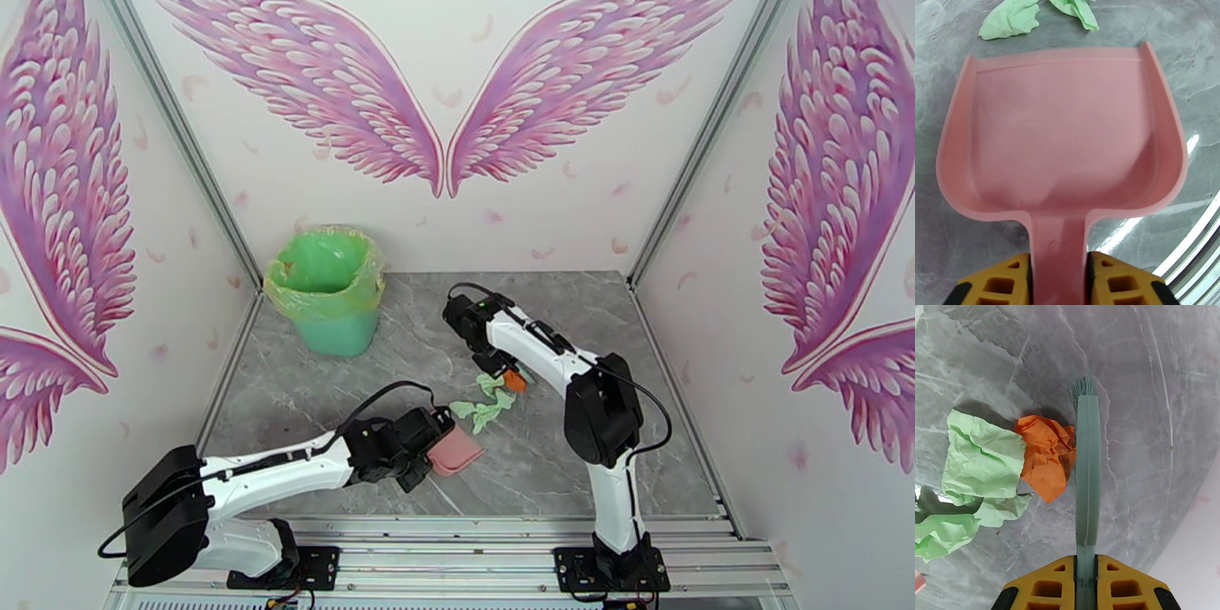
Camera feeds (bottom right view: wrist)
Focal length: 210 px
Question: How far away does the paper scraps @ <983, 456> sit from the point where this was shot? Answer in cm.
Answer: 13.7 cm.

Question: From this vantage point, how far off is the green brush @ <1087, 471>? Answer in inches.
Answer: 3.1 in.

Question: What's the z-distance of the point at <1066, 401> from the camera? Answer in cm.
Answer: 17.9 cm.

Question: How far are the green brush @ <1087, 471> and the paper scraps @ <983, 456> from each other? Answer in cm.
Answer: 8.8 cm.

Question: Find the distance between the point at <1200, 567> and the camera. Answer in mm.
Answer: 384 mm.

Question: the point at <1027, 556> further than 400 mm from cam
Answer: No.

